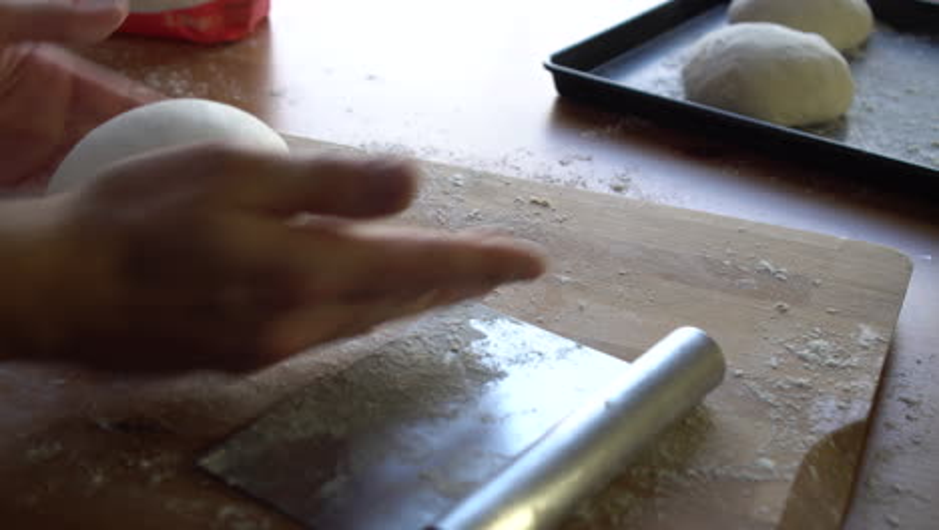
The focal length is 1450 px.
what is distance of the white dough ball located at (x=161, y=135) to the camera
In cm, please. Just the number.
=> 72.7
